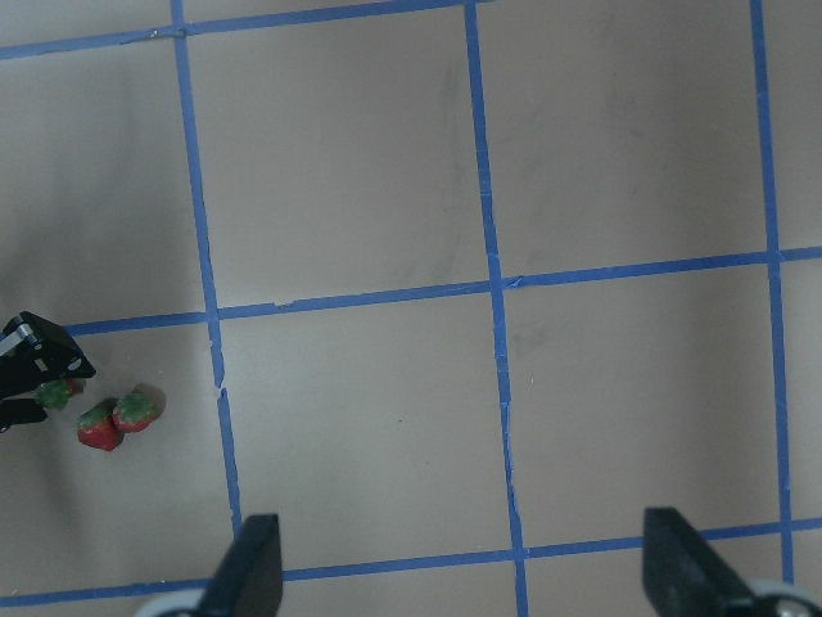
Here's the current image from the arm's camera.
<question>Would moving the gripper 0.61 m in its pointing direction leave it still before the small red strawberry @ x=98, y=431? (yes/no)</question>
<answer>no</answer>
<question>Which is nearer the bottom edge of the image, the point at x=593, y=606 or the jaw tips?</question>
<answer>The point at x=593, y=606 is closer to the bottom edge than the jaw tips.</answer>
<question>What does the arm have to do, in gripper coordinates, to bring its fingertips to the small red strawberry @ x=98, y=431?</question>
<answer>The gripper should go 0.276 m left, 0.077 m down and 0.324 m forward.</answer>
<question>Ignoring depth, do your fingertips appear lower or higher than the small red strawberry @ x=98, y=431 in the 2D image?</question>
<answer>The fingertips are lower in the 2D image.</answer>
